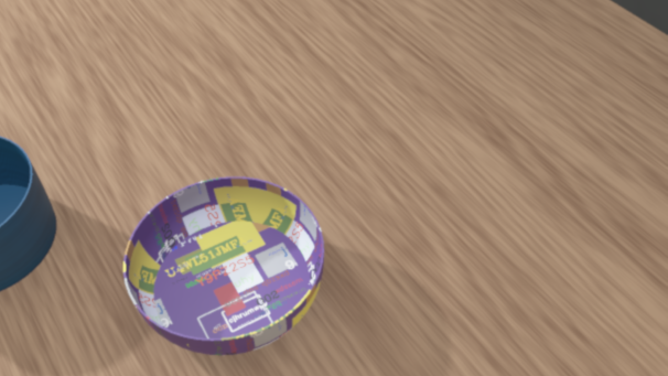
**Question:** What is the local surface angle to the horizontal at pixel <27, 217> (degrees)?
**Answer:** 90°

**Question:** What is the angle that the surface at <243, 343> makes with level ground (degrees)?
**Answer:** 86°

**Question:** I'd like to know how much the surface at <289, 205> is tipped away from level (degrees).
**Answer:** 83°

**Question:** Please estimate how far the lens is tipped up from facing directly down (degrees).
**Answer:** 41°

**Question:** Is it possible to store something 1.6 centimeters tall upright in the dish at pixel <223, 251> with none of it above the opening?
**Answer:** Yes

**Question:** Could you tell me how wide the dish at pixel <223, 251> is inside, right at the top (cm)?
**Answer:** 11.0 centimeters

